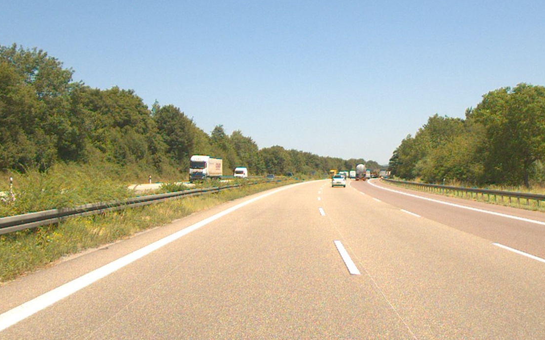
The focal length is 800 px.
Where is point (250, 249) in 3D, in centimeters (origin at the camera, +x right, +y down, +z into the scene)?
(-43, 157, 1657)

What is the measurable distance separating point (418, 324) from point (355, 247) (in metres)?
8.89

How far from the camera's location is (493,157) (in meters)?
77.2

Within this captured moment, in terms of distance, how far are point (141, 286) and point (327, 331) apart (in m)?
4.00

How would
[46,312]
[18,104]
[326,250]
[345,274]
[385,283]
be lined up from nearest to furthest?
[46,312] < [385,283] < [345,274] < [326,250] < [18,104]

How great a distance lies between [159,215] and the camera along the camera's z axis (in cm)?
2587

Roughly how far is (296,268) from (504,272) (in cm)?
347

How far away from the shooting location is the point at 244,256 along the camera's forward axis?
15.4 m

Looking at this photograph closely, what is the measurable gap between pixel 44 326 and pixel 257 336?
220 centimetres

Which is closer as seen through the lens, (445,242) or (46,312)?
(46,312)

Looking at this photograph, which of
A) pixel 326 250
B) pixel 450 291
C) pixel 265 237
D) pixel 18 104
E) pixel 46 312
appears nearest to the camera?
pixel 46 312

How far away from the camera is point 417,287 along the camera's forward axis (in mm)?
11071

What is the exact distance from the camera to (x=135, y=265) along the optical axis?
1370 centimetres

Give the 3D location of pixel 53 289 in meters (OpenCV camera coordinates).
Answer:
(-2.88, 1.50, 10.83)

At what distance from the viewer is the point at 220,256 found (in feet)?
50.2

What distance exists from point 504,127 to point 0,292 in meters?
70.3

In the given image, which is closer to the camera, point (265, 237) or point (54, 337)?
point (54, 337)

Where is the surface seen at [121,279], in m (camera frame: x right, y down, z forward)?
(-2.18, 1.51, 11.80)

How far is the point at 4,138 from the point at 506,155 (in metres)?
47.1

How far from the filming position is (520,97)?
7477cm

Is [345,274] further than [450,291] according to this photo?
Yes

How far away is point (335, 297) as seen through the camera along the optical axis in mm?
10138

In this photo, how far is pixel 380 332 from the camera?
7.89 metres
